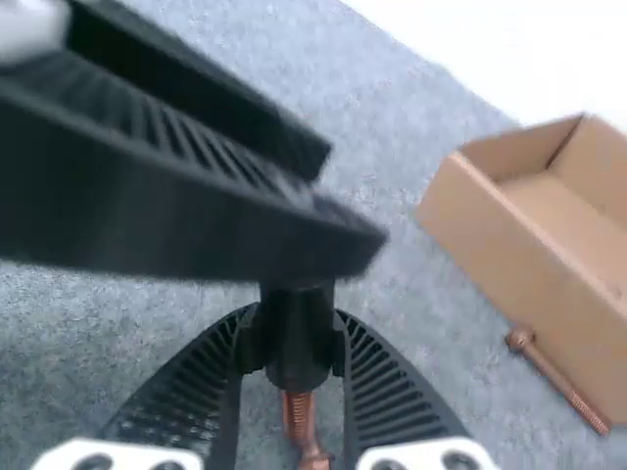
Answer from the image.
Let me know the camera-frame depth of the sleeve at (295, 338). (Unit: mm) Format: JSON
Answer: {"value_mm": 108}
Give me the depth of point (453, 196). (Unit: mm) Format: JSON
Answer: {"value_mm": 308}
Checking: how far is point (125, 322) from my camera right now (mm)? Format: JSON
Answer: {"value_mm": 242}
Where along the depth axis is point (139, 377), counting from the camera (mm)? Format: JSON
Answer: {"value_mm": 225}
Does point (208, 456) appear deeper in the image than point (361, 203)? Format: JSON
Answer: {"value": false}
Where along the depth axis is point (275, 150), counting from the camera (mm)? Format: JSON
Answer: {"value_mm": 111}
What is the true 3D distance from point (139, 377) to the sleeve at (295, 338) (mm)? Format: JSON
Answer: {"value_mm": 153}
